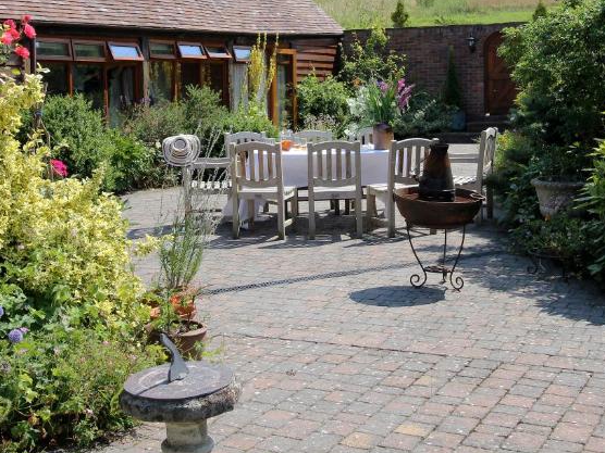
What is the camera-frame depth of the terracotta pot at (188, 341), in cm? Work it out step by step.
Edge pixels: (188, 320), (188, 358)
Physical size across the view: about 22.9 cm
Size in the image = 358 - 320 = 38 px
Focal length: about 850 px
Distance = focal length * physical size / size in the image = 850 * 22.9 / 38 = 512.2 cm
